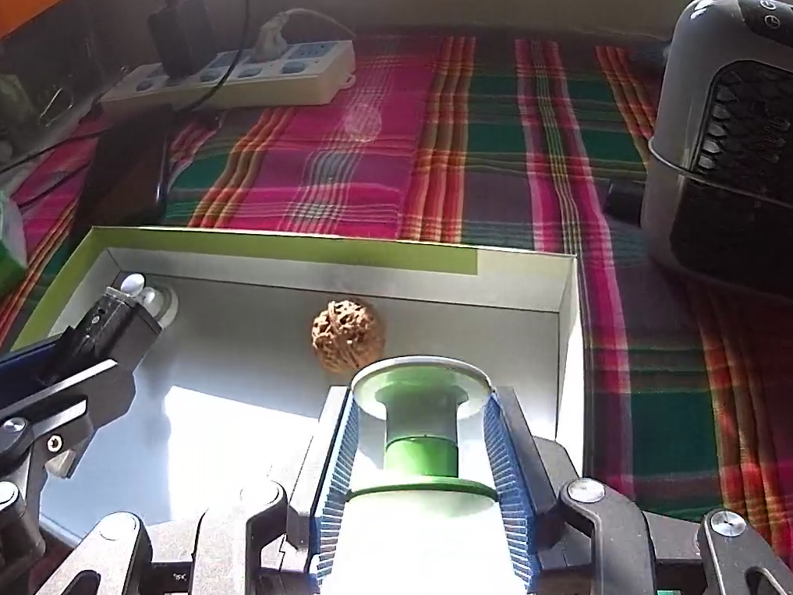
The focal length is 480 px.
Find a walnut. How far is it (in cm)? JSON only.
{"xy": [345, 331], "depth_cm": 17.1}
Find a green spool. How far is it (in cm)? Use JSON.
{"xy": [419, 427], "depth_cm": 10.0}
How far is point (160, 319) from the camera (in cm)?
19.5
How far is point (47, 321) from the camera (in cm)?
18.3
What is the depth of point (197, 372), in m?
0.19
